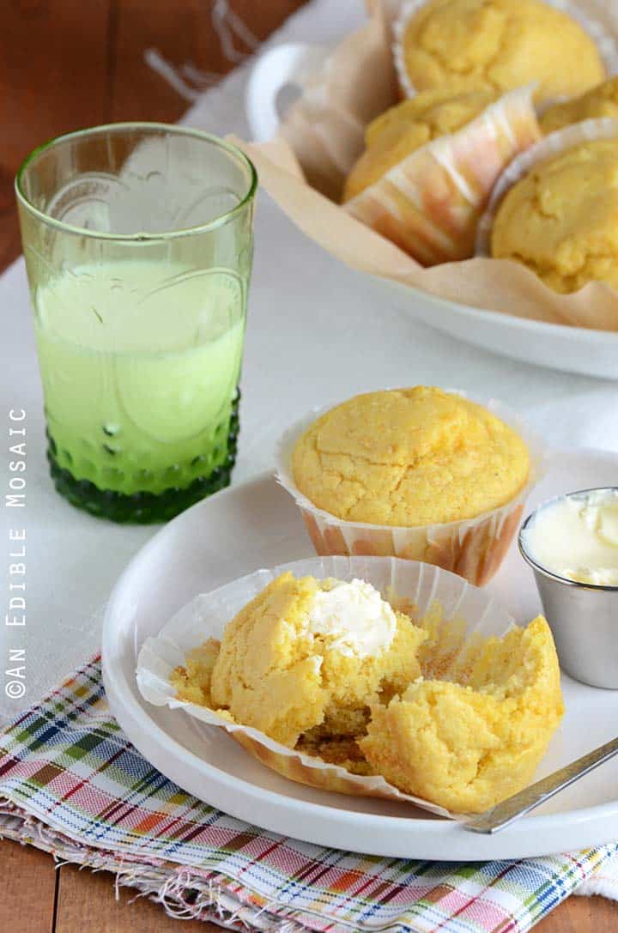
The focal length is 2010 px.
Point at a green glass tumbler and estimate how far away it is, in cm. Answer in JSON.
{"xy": [139, 311], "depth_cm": 61.7}
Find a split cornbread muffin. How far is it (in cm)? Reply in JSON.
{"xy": [382, 690], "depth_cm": 53.5}
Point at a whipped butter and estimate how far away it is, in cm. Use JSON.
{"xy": [353, 619], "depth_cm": 53.8}
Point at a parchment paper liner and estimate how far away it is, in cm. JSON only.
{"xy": [391, 583], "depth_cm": 58.1}
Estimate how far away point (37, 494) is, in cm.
67.0
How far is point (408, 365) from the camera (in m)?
0.745
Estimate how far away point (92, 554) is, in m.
0.643
